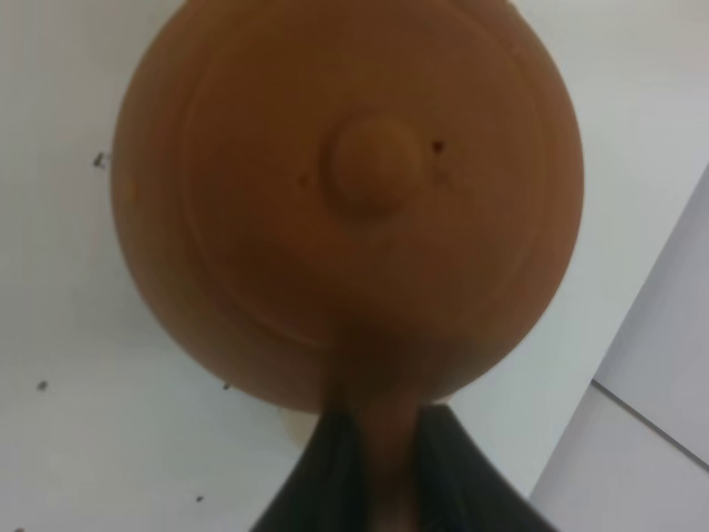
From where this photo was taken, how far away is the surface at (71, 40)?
Roughly 169 mm
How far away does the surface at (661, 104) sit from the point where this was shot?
Roughly 336 mm
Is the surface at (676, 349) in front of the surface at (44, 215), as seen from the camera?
No
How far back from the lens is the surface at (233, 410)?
Roughly 256 mm
